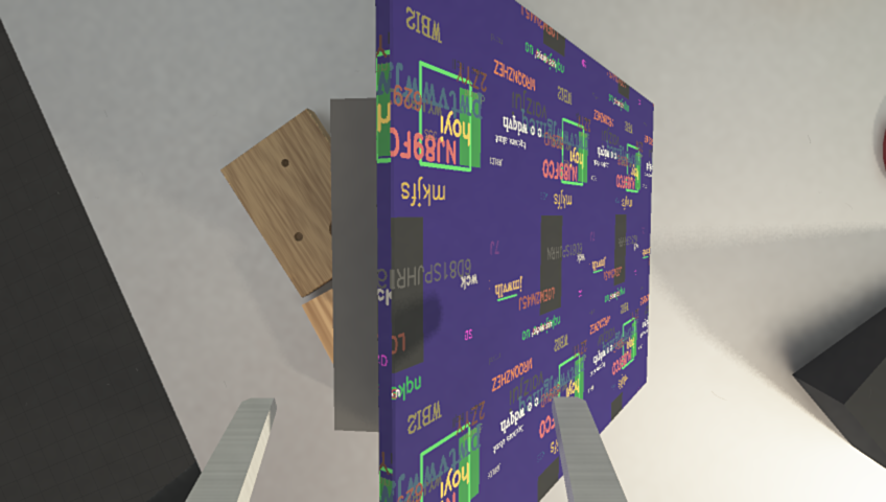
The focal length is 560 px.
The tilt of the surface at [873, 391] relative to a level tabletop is 20 deg.
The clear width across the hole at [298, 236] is 0.6cm.
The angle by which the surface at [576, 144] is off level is 64 deg.
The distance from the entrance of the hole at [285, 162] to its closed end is 0.8cm.
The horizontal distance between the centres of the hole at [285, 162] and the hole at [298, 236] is 4.5cm.
